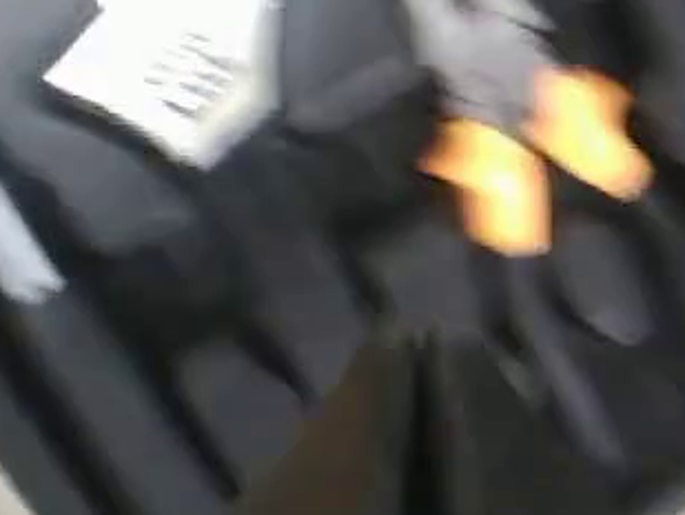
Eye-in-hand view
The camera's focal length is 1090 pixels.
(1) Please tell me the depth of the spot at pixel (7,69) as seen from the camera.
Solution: 21.8 centimeters
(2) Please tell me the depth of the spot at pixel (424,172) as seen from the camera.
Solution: 24.7 centimeters
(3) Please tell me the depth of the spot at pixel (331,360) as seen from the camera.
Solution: 24.9 centimeters
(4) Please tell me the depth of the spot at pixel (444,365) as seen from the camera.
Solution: 10.6 centimeters
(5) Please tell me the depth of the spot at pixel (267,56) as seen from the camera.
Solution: 22.6 centimeters
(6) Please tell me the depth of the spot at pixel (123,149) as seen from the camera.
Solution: 22.7 centimeters
